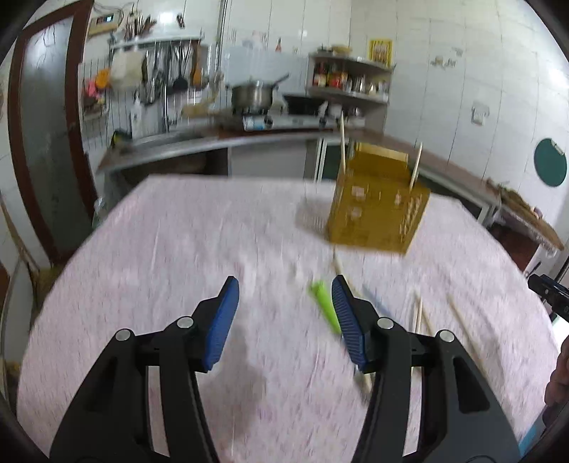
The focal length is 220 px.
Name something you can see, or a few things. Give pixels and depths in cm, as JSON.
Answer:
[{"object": "steel pot", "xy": [250, 94], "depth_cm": 104.8}, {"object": "yellow slotted utensil holder", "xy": [376, 210], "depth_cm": 33.0}]

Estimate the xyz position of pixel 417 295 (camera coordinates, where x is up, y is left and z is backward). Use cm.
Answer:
(-10.7, -20.9, -28.7)

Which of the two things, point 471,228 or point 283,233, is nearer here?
point 283,233

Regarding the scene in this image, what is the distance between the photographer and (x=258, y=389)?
0.563 feet

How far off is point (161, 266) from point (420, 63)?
2.12m

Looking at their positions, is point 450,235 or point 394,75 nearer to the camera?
point 450,235

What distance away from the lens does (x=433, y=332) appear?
0.23 metres

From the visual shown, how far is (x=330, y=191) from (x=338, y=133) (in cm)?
101.6

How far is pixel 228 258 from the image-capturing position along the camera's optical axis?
321 mm

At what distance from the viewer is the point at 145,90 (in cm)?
92.4

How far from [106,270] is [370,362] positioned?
36.5 centimetres

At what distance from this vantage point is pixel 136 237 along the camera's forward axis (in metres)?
0.33

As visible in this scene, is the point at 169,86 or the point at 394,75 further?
the point at 394,75

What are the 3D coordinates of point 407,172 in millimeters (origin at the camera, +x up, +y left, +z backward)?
(104, -233, -360)

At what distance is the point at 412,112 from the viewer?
144.0cm

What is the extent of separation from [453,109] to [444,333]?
6.236 feet

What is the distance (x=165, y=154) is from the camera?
771mm

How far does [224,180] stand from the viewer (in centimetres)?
54.9
